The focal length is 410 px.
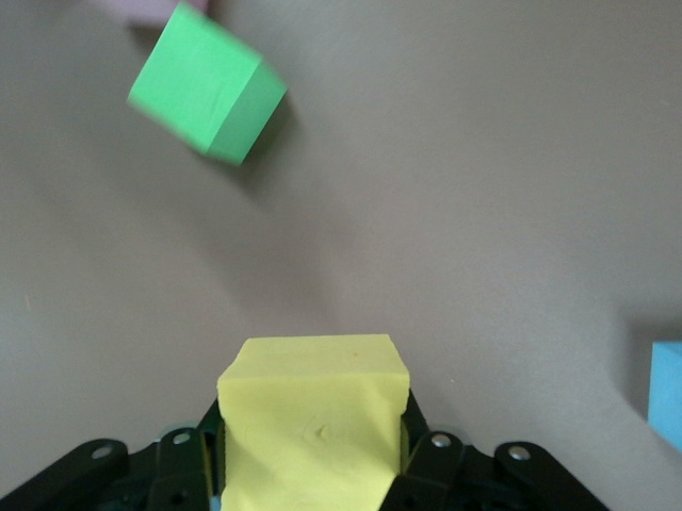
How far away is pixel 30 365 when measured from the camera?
348 millimetres

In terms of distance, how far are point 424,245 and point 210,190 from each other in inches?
6.44

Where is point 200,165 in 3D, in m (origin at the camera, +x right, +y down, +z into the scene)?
(-0.107, -0.071, 0.308)

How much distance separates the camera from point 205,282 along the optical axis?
0.319 m

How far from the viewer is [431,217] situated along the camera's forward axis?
0.954ft

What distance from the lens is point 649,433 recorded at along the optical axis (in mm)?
291

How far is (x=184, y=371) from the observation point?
330 mm

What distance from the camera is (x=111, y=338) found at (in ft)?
1.099

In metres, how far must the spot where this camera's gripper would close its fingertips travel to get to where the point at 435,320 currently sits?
0.156

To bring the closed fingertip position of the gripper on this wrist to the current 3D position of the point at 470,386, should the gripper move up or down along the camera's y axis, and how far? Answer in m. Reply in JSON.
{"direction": "down", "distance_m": 0.031}

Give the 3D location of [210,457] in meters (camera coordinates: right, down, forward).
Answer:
(-0.039, 0.058, 0.120)

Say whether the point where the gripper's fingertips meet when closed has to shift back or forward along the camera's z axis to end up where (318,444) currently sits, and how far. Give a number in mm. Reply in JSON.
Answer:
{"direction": "back", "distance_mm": 38}

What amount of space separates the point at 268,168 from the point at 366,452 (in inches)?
8.83

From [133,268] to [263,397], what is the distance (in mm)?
248

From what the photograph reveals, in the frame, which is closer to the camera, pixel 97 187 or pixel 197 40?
pixel 197 40

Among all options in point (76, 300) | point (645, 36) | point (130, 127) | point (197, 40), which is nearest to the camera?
point (197, 40)

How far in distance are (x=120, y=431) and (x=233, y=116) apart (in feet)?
0.914

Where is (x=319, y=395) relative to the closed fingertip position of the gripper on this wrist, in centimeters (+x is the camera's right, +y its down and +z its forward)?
(0.3, -2.1, -3.9)

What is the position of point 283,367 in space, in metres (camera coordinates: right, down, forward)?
(-0.019, 0.035, 0.133)

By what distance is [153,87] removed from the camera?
0.797 ft

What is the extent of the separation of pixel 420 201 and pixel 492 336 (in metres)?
0.110

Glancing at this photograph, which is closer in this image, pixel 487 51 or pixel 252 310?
pixel 487 51

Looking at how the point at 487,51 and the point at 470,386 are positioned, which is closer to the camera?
the point at 487,51

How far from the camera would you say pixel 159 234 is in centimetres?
31.8

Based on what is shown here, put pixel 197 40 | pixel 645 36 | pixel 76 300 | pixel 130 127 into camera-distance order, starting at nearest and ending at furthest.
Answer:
pixel 197 40
pixel 645 36
pixel 130 127
pixel 76 300

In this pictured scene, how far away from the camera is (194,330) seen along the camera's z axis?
0.325 meters

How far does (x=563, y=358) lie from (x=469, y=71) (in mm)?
210
